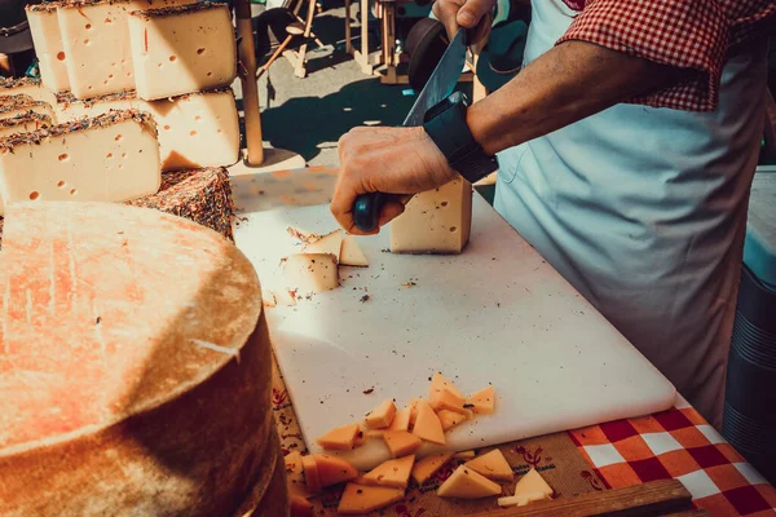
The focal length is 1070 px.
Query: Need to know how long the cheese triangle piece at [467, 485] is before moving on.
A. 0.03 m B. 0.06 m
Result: B
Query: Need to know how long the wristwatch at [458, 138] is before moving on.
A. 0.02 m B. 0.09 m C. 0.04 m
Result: B
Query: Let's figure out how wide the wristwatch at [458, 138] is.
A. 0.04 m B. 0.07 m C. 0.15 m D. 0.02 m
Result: A
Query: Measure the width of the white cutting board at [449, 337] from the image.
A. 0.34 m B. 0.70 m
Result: A
